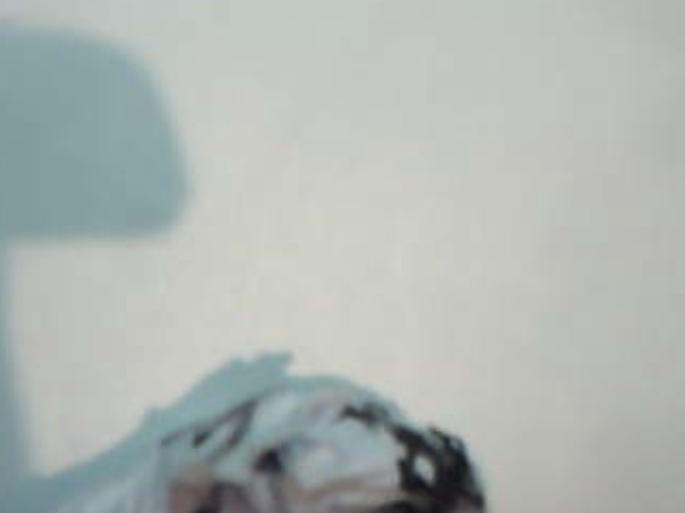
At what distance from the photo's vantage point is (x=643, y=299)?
0.14m

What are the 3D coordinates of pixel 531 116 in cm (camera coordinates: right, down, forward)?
(2.7, -2.0, 13.5)

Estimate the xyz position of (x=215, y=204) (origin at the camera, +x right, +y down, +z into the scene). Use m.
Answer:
(-0.016, -0.007, 0.125)

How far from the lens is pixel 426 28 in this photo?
0.13 metres

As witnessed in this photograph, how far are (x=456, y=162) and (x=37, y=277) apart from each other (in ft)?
0.18

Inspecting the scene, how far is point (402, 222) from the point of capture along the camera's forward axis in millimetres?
130

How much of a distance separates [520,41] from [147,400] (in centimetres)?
7.0

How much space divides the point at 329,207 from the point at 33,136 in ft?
0.12

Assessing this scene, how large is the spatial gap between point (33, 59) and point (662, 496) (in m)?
0.10

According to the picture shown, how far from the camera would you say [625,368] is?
0.450 feet

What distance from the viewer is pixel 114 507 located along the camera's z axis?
11.0 cm

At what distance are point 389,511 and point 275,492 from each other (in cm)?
1.3

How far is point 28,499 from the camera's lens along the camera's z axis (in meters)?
0.12

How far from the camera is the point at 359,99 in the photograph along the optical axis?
0.423ft

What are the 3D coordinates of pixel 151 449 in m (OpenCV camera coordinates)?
(-0.023, 0.024, 0.122)

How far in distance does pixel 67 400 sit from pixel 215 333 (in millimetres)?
19

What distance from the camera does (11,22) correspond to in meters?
0.12

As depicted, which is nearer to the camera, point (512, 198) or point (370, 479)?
point (370, 479)

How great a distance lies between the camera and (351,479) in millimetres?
110

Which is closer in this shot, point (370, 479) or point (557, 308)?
point (370, 479)
